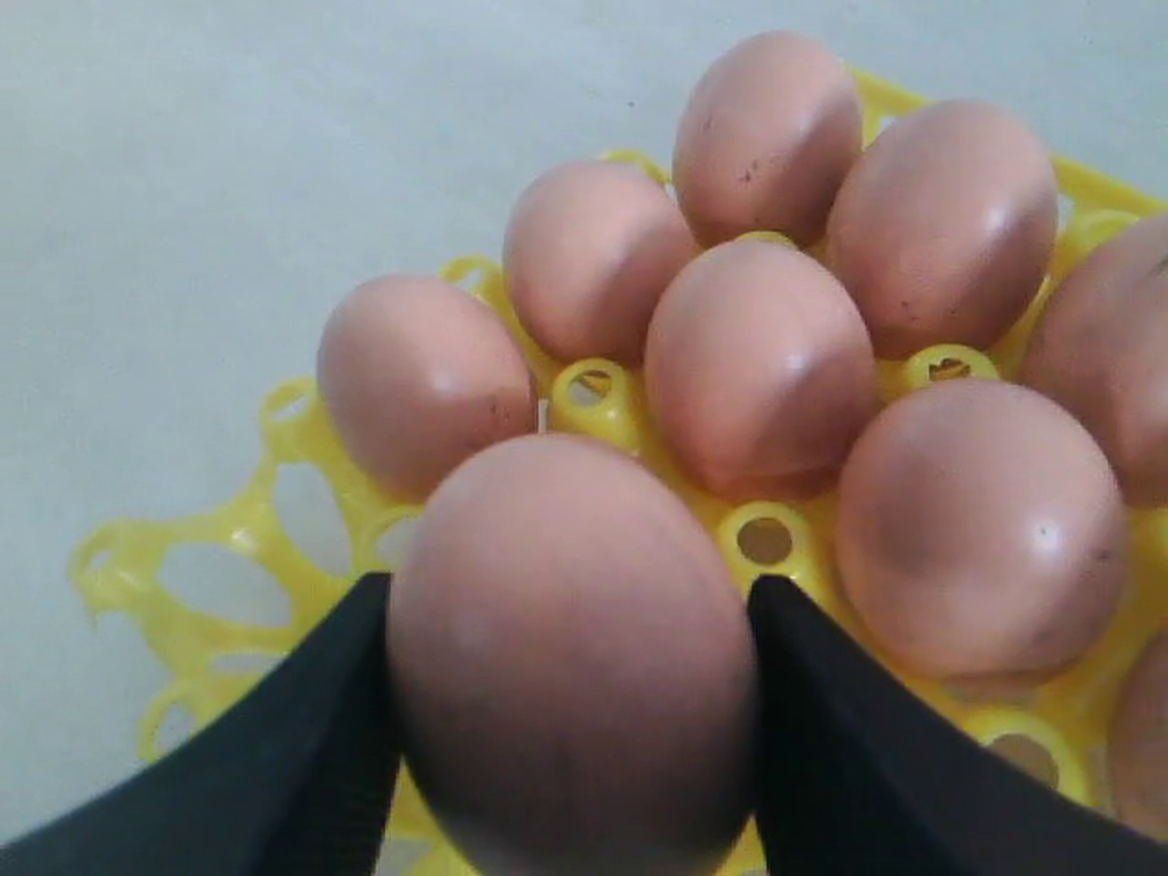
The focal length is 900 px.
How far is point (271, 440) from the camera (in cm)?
19.8
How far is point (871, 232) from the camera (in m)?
0.172
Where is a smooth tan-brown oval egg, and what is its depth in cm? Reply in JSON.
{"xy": [570, 694], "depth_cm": 9.0}
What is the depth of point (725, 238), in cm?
20.2
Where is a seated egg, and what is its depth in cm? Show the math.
Pixel: (758, 356)
Opposite edges: (693, 473), (822, 269)
Size in pixels = sqrt((822 - 693)^2 + (473 - 269)^2) = 241 px
Actual size ≈ 4.3 cm
Depth = focal length * actual size / size in pixels = 900 * 4.3 / 241 = 16.1 cm
